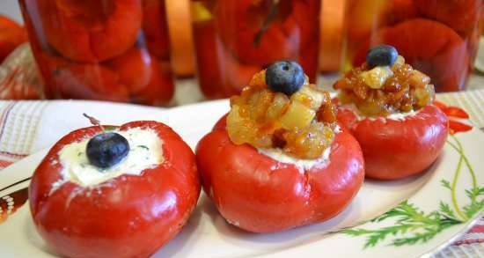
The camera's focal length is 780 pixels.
the stuffed red pepper at <279, 155> depth value (cm): 28.7
more remote of pixel <413, 153> and the blueberry at <106, 149>: pixel <413, 153>
farther one between pixel <260, 57> and the white cheese filling at <128, 165>: pixel <260, 57>
pixel <157, 68> depth estimate (cm): 40.5
estimated 3D distance, the white cheese filling at <128, 165> to the stuffed red pepper at <279, 155> (cm): 5.5
pixel <432, 11> depth value (cm): 37.4
